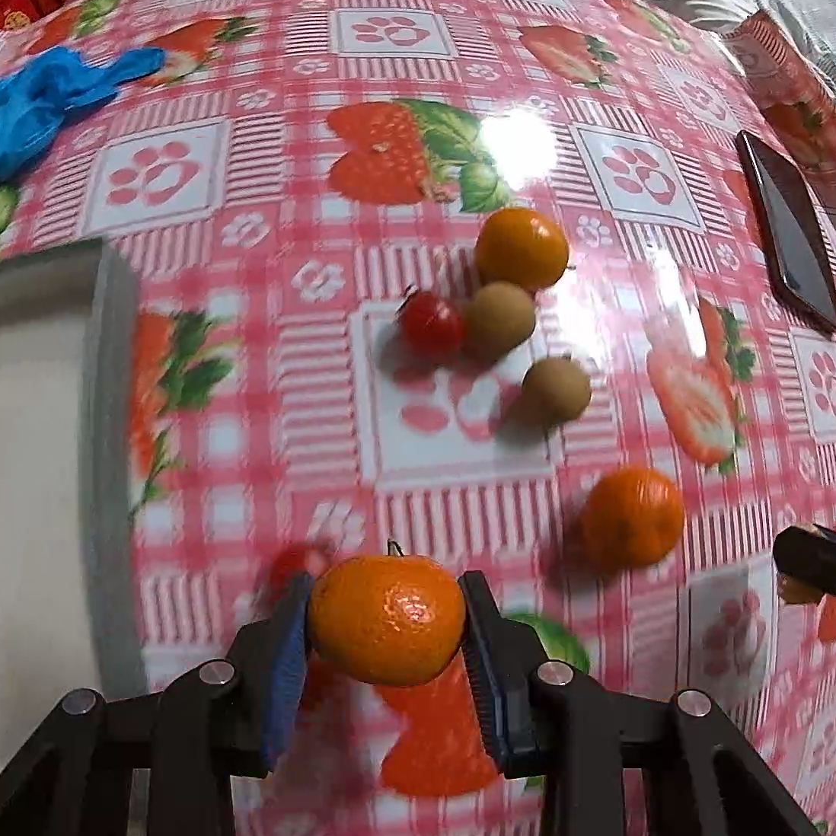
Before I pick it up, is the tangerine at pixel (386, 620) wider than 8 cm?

no

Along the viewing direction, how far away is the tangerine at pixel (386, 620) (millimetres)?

92

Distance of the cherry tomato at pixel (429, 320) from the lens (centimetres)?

15.3

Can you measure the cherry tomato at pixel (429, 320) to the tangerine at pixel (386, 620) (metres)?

0.101

